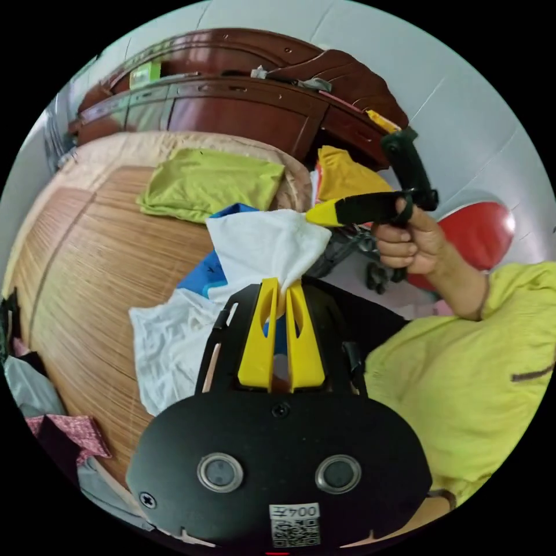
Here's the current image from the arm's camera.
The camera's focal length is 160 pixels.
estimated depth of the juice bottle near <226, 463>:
Juice bottle not visible.
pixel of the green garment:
<211, 183>
